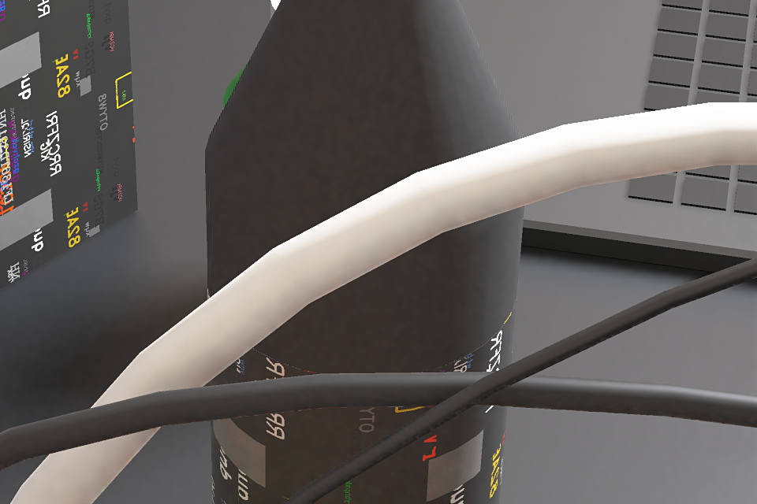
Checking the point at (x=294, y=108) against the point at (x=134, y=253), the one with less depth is the point at (x=294, y=108).
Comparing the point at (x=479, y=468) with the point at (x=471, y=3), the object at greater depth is the point at (x=471, y=3).
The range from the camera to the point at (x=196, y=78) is 0.887 m.
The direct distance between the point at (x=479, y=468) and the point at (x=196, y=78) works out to 0.360 m.
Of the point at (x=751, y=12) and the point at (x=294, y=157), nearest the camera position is the point at (x=294, y=157).
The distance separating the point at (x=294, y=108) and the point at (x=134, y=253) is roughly 0.310 m.
